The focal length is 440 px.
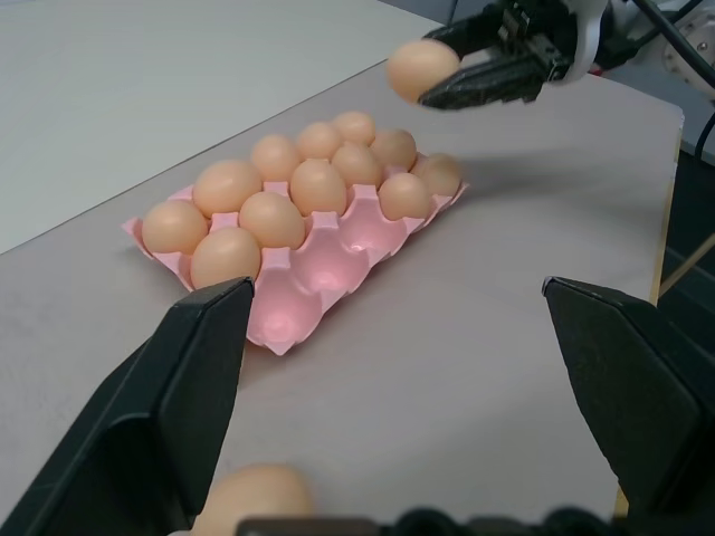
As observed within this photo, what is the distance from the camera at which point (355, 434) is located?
229 millimetres

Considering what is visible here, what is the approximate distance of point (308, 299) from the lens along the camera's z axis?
26.2cm

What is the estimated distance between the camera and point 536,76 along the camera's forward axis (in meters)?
0.282

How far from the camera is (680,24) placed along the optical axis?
30.0 cm

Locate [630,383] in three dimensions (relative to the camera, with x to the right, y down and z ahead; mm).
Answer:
(45, 19, 72)

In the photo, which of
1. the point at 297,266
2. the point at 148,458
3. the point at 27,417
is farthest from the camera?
the point at 297,266

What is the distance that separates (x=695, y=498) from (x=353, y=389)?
195 millimetres

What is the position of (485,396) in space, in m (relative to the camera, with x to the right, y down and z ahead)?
(0.074, 0.074, 0.256)

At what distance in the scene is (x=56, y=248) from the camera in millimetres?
287

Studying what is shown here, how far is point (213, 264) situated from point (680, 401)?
226mm

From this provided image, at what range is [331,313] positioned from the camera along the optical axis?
28.6 cm

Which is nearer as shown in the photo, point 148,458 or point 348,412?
point 148,458

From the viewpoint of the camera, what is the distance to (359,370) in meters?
0.257

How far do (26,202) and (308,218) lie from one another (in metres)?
0.208

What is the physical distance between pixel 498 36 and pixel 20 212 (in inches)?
14.26

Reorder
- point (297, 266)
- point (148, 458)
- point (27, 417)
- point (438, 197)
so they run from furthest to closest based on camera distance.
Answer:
1. point (438, 197)
2. point (297, 266)
3. point (27, 417)
4. point (148, 458)

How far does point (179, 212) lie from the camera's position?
10.48 inches

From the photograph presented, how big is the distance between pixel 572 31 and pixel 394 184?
150 mm

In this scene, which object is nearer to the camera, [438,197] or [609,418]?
[609,418]

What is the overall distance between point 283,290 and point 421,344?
92 millimetres

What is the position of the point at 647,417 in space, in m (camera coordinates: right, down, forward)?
(0.045, 0.023, 0.068)

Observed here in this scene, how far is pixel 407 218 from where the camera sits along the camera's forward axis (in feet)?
1.017

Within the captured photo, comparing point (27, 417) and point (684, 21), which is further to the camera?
point (684, 21)
